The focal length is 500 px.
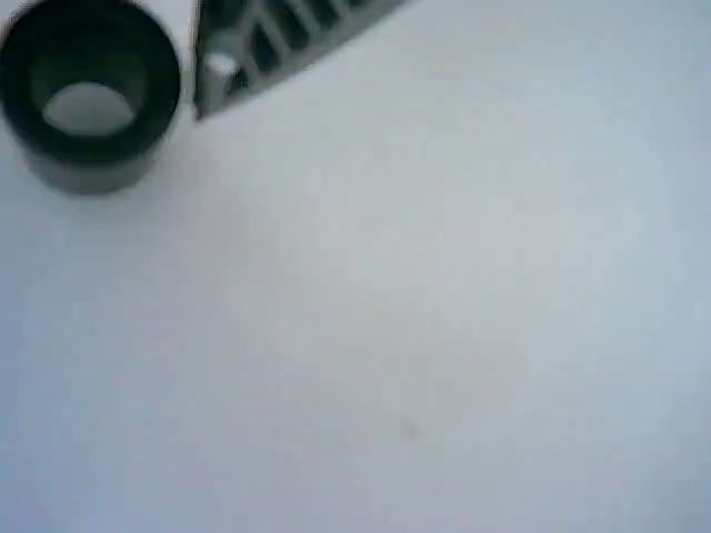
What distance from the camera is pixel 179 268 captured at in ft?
0.592

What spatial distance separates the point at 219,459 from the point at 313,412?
0.124 feet

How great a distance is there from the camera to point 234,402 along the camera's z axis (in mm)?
181

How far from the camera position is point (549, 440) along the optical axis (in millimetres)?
178

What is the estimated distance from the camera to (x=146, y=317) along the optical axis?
181 mm

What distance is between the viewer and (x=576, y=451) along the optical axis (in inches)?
7.00

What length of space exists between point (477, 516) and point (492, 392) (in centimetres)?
4.4

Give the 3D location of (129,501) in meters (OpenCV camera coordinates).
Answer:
(-0.079, 0.088, 0.183)

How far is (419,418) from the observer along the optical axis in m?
0.179

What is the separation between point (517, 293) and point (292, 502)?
10.9 centimetres

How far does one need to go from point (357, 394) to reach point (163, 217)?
0.307 ft

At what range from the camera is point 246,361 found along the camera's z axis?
0.593ft

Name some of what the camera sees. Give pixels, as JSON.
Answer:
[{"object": "sleeve", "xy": [83, 171]}]

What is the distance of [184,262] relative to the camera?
18.0 centimetres

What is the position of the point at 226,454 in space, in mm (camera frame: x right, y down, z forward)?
(-44, 70, 181)
